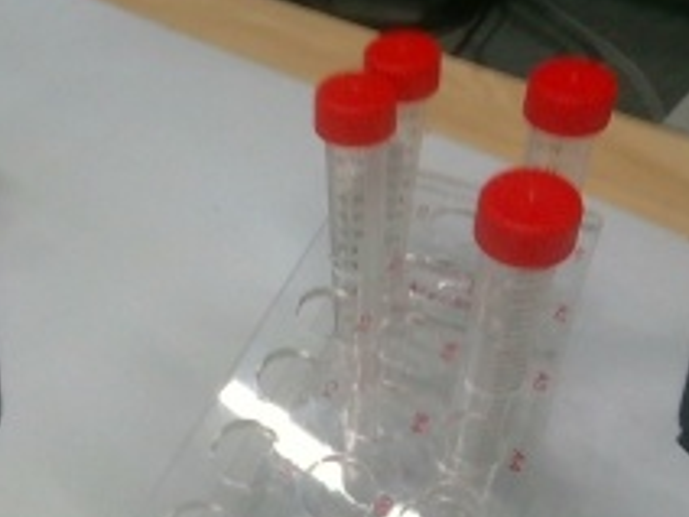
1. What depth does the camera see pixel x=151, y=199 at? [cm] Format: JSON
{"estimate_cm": 34.3}
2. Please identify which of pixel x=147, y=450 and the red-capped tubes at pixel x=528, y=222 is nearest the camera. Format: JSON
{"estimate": "red-capped tubes at pixel x=528, y=222"}
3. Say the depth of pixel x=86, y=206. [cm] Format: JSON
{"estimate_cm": 34.0}
